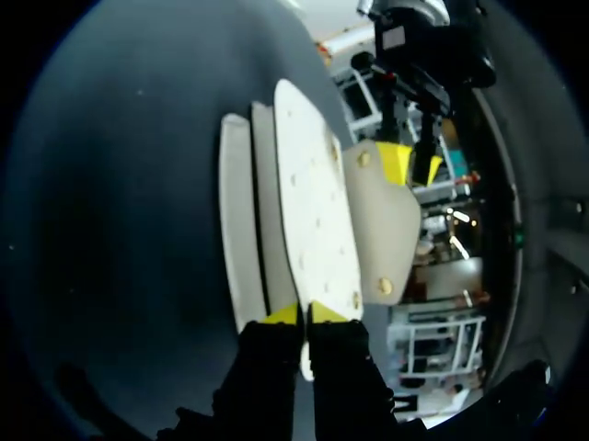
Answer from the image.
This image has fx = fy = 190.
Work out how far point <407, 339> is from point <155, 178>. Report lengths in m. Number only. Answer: 3.99
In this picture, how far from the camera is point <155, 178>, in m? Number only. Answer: 0.09
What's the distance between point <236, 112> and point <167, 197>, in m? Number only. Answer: 0.11
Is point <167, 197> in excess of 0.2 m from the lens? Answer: no
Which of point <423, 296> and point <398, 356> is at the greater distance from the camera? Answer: point <423, 296>
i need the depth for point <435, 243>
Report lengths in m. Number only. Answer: 3.93
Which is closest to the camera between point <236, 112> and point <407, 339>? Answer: point <236, 112>
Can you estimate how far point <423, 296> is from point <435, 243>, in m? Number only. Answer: 1.33
